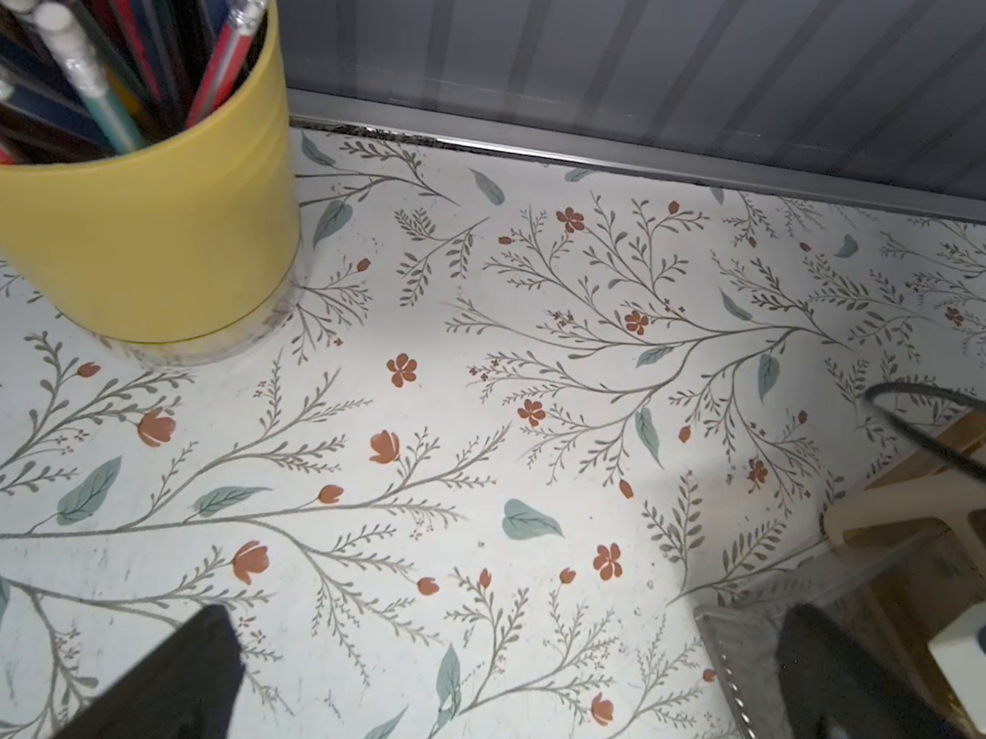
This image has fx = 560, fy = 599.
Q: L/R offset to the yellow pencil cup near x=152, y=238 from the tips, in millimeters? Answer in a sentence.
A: The side offset from the fingertips to the yellow pencil cup near x=152, y=238 works out to 109 mm to the left.
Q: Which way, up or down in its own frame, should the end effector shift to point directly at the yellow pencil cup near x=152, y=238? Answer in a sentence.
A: In the gripper's frame, the vertical direction toward the yellow pencil cup near x=152, y=238 is up.
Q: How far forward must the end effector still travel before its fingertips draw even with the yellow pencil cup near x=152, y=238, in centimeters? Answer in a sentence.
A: The approach-axis offset between the TCP and the yellow pencil cup near x=152, y=238 is 10.2 cm.
